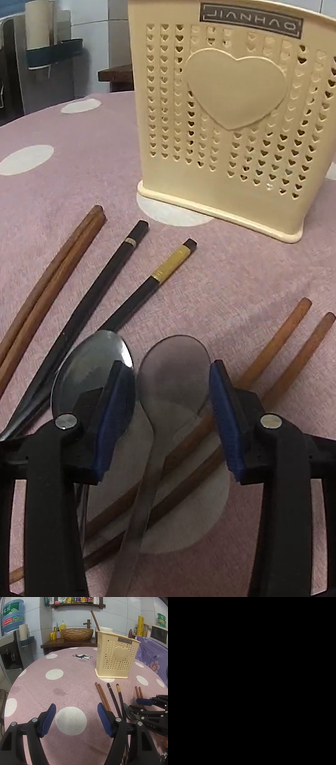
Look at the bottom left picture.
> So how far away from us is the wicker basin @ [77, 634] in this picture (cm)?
Its depth is about 70.2 centimeters.
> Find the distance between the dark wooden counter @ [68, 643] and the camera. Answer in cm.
Roughly 72.8 centimeters from the viewpoint.
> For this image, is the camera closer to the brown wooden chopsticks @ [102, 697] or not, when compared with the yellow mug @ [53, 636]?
Yes
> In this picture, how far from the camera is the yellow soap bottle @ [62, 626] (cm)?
90.6 centimeters.
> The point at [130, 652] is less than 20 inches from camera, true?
Yes
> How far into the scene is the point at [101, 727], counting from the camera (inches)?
About 5.6 inches from the camera.
